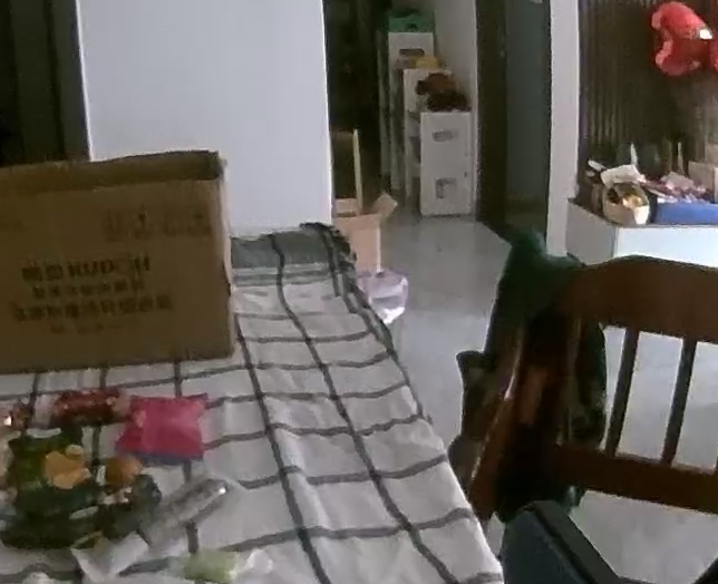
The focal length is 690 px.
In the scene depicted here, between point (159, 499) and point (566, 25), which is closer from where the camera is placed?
point (159, 499)

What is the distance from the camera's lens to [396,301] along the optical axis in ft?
6.776

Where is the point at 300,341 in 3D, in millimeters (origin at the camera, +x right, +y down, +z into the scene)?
(-50, 43, 594)

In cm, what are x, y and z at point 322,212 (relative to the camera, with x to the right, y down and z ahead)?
(-9.1, -20.3, 175.7)

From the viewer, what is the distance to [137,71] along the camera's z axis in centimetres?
154.3

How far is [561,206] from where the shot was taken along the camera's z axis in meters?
2.845

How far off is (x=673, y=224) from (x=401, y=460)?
227.1 cm

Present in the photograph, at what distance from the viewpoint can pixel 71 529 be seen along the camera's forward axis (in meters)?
0.319

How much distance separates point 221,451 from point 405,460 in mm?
119

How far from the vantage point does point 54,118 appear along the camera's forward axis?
1.645 metres

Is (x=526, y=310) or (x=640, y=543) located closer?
(x=526, y=310)

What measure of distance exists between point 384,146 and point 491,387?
384.5 cm

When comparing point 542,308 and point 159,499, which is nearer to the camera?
point 159,499

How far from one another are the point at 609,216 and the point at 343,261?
183.4cm

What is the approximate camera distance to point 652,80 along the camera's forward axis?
255.9 centimetres

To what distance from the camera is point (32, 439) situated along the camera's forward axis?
412 millimetres

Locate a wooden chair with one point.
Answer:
(692,424)

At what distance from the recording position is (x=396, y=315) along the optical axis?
2.057 m

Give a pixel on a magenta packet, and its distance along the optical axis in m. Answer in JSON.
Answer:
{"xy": [164, 424], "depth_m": 0.432}
